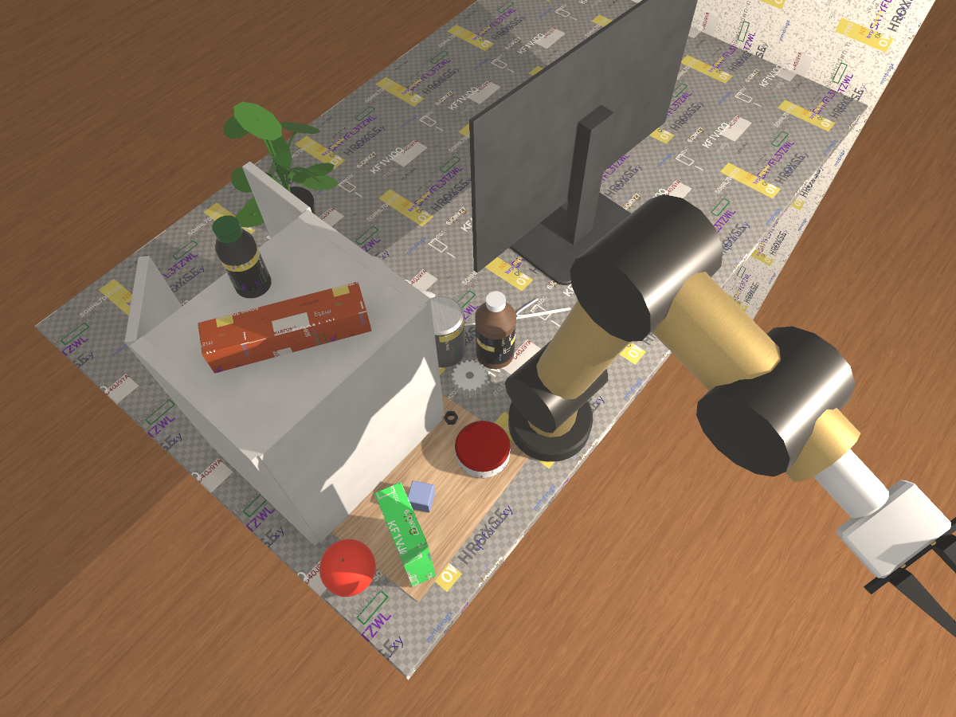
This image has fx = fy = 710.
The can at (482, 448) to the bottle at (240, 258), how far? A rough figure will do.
46 cm

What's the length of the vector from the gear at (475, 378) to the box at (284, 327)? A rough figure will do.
42 cm

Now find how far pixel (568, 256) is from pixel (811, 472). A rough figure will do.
73 cm

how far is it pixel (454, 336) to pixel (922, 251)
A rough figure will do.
202 cm

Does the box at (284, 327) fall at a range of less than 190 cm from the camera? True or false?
True

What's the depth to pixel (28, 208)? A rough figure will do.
255 cm

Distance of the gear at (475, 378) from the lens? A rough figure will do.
116 cm

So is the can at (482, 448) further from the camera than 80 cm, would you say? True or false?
True

